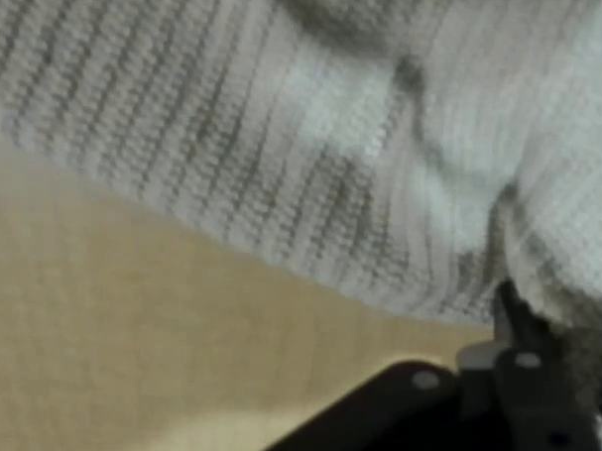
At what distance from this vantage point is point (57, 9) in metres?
0.163

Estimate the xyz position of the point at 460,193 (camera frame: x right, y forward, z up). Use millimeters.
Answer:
(35, 156, 7)

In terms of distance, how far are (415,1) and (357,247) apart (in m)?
0.054

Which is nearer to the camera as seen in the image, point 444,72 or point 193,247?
point 444,72

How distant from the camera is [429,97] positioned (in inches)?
6.09

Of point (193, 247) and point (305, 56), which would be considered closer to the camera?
point (305, 56)

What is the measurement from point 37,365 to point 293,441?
0.406ft

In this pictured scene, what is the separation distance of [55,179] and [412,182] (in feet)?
0.285

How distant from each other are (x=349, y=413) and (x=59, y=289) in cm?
11.2

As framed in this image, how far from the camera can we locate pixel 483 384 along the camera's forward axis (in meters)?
0.125

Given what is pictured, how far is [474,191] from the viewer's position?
0.155 metres

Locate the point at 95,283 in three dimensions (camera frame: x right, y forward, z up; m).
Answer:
(-0.051, 0.195, -0.015)

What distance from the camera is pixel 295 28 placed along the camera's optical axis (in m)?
0.158

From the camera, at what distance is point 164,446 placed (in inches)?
8.21

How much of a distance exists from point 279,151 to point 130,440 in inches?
3.91

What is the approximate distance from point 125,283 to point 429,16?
3.95 inches

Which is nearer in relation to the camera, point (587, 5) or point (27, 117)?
point (587, 5)

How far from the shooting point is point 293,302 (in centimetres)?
18.4

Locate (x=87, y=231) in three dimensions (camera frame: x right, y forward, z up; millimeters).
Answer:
(-51, 191, -2)

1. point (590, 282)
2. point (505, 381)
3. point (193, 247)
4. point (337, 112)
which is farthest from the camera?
point (193, 247)

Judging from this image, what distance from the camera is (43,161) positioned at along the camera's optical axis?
186 mm

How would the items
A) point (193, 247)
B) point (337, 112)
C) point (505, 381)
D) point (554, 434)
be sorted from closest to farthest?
point (554, 434) → point (505, 381) → point (337, 112) → point (193, 247)

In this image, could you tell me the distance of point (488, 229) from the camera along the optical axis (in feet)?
0.512
